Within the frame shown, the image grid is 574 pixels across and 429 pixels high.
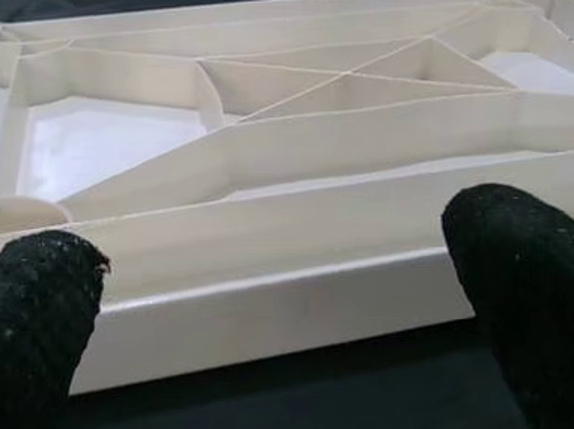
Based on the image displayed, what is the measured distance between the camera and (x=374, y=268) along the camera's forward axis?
193mm

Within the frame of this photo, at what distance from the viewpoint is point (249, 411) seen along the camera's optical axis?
0.610ft

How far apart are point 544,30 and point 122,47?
30.5 centimetres

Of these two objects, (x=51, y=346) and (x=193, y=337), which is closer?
(x=51, y=346)

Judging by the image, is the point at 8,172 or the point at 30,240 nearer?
the point at 30,240

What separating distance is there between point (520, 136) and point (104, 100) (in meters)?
0.246

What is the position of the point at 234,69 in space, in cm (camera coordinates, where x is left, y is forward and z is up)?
(3.1, 35.7, 8.5)

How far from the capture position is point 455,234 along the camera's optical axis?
0.334ft

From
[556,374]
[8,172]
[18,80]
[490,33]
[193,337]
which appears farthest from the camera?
[490,33]

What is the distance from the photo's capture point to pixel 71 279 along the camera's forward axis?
0.288 feet

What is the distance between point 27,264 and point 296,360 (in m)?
0.133

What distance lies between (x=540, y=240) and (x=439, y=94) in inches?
9.73

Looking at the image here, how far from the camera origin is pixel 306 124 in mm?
278

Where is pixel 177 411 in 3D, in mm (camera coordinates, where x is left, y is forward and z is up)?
(33, 186, -60)

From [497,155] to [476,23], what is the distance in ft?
0.627

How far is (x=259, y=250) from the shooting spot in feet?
0.711

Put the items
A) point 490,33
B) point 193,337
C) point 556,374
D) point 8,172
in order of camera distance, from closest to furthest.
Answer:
1. point 556,374
2. point 193,337
3. point 8,172
4. point 490,33

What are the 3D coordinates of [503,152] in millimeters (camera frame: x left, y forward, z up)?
(-107, 311, 31)

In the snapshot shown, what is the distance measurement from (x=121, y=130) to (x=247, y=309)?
0.189 metres

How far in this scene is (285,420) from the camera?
18.4 centimetres

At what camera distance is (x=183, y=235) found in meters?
0.205

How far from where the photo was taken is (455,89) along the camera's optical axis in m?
0.312

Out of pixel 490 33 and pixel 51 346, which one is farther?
pixel 490 33
